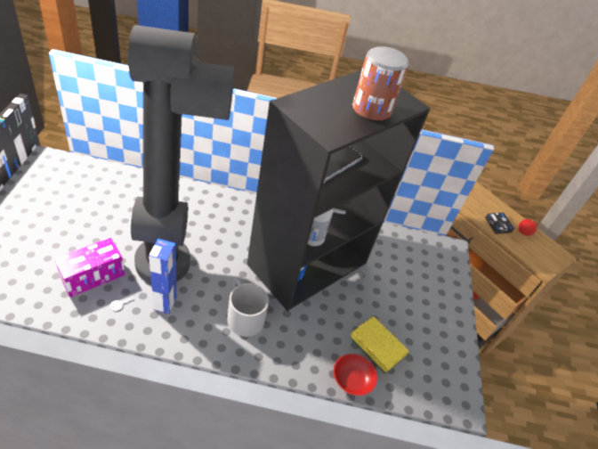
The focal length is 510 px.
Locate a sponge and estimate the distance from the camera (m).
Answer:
[379, 344], 1.159 m

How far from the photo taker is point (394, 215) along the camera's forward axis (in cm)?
169.2

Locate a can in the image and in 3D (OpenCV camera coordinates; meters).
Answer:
(380, 83), at (0.138, -0.240, 0.882)

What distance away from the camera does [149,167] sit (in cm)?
102.7

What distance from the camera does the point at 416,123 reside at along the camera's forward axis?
102.9 centimetres

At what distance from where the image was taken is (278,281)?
118.7 cm

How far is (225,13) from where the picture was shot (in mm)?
2744

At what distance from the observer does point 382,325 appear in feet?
3.92

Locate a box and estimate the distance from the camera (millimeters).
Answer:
(163, 275), 1051 millimeters

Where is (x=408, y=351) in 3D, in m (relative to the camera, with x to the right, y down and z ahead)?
(0.243, 0.283, 1.159)

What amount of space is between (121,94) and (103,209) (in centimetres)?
39.2

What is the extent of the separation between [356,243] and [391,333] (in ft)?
0.85

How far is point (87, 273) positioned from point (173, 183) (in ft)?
0.95

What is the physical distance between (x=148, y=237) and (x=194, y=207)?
306 millimetres

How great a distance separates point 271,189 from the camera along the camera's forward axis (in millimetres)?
1049

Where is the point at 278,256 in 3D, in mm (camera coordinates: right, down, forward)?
(-46, 70, 1139)

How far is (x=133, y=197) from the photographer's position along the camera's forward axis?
1378 mm

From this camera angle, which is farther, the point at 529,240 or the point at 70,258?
the point at 529,240

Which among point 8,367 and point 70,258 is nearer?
point 8,367

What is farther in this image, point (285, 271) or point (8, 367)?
point (285, 271)
